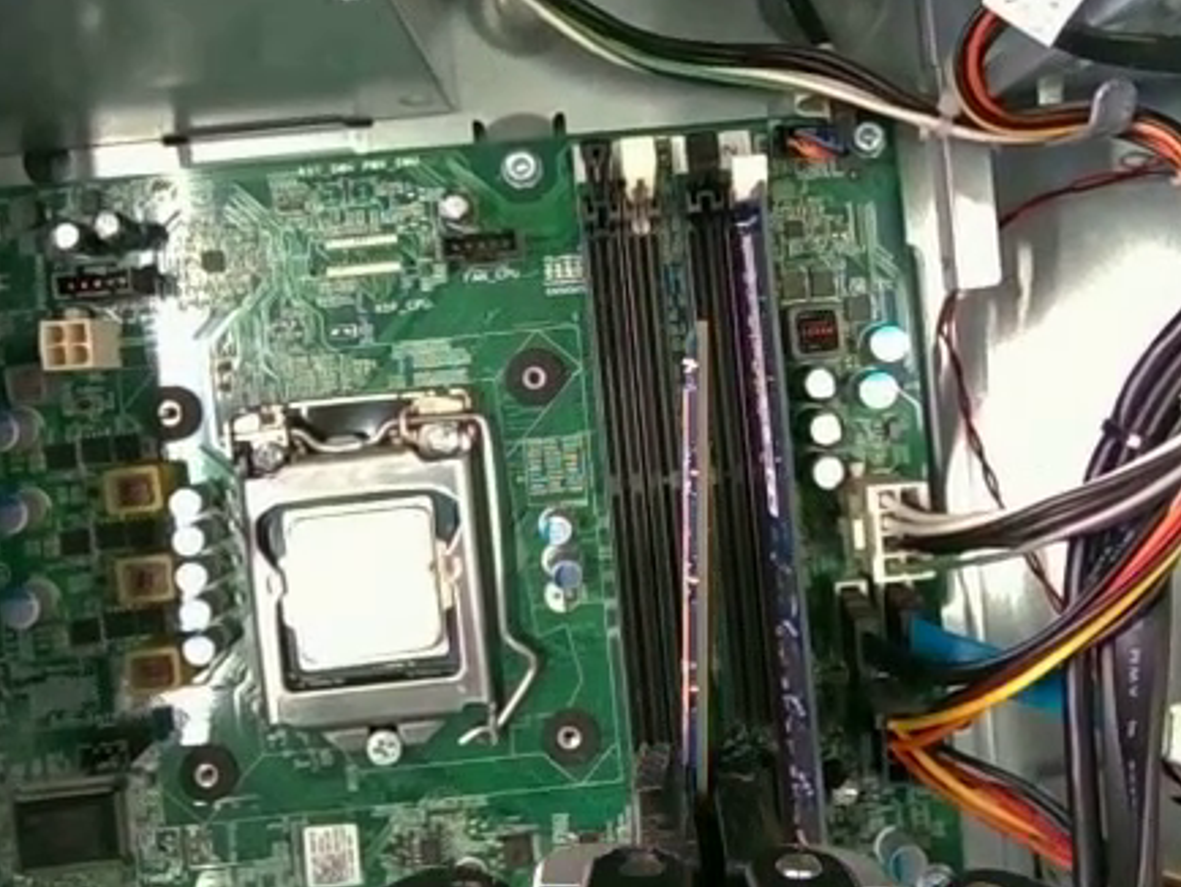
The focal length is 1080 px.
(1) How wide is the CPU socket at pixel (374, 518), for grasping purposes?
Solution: 4.9 cm
